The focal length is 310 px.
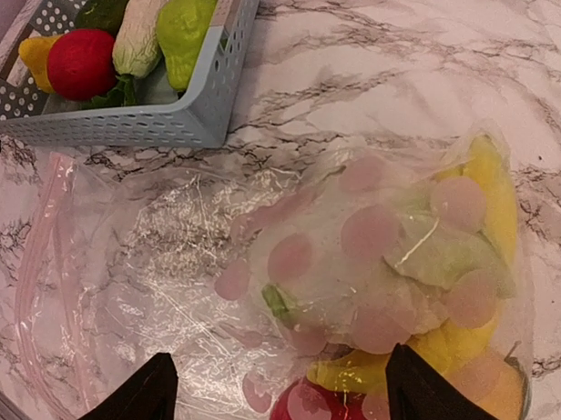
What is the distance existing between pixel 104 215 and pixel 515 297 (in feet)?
1.148

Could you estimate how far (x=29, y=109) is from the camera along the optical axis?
28.3 cm

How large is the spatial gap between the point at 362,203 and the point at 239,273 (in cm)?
7.6

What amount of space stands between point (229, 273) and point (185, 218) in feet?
0.286

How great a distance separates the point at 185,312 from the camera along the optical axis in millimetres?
224

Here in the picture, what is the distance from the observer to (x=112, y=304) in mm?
236

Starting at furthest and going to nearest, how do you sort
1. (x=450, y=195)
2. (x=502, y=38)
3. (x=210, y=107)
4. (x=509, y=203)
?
(x=502, y=38) → (x=210, y=107) → (x=509, y=203) → (x=450, y=195)

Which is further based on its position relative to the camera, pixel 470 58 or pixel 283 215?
pixel 470 58

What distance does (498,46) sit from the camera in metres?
0.227

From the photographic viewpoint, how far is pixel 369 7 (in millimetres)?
258

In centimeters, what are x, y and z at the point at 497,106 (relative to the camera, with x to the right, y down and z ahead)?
(18.8, -8.9, 21.6)

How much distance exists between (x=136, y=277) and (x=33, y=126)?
169 mm

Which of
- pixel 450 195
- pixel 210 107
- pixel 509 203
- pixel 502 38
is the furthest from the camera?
pixel 502 38

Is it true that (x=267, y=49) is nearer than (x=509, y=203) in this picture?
No

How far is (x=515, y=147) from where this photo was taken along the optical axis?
0.207 m

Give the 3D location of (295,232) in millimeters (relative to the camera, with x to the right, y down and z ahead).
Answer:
(7, 11, 156)

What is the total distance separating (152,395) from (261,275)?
0.288 feet

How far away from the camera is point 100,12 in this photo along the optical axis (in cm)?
25.3

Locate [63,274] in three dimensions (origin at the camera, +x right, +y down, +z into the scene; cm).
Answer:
(-21.1, 6.3, 25.1)

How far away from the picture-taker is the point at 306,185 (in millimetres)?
229

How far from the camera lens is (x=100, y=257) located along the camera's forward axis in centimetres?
24.7

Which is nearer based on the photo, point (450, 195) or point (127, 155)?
point (450, 195)

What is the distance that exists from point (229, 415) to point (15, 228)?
1.026ft
